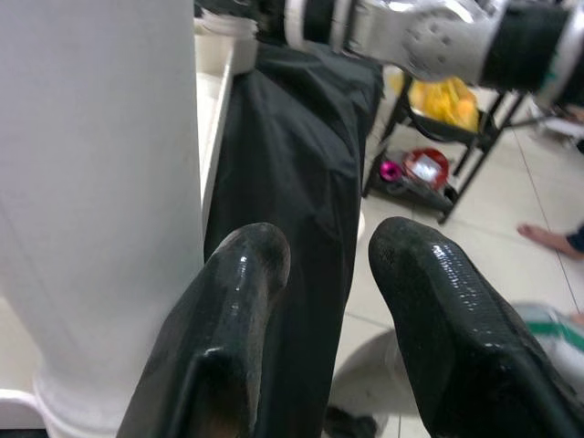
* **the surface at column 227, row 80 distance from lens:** 0.28 metres
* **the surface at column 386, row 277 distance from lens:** 0.09 metres
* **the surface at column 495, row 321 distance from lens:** 0.06 metres
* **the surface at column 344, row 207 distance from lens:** 0.32 metres
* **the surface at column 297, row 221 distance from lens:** 0.28 metres
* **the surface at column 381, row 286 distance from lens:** 0.09 metres
